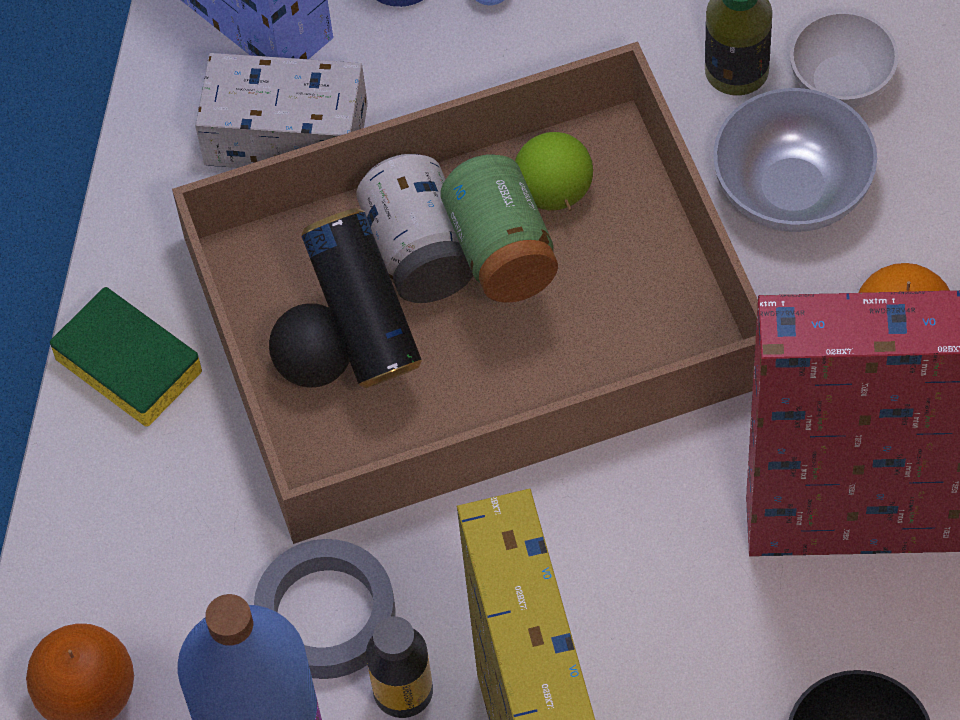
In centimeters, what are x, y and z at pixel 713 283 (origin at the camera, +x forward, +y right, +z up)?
(247.1, 18.9, 6.2)

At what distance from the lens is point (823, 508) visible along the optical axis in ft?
7.482

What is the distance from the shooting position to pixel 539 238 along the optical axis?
2374 millimetres

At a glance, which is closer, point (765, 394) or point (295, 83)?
point (765, 394)

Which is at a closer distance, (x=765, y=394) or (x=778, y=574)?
(x=765, y=394)

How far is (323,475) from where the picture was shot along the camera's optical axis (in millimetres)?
2402

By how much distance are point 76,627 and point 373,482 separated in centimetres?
25.0

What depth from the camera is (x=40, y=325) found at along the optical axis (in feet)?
10.957

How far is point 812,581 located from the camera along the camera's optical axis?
2339mm

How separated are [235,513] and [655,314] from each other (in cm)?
37.4

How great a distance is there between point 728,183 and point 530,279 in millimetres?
213

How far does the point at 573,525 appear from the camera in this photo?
2373mm

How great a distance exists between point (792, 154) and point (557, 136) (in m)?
0.203

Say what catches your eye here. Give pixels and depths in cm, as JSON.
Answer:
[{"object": "bottle", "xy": [245, 666], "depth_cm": 202.8}, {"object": "jar", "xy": [499, 228], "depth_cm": 236.7}]

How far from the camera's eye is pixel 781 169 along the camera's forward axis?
99.24 inches

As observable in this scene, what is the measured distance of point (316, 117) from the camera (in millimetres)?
2500

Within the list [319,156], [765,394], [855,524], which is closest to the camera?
[765,394]

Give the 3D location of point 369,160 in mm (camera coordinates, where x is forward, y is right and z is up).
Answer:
(2505, -91, 164)
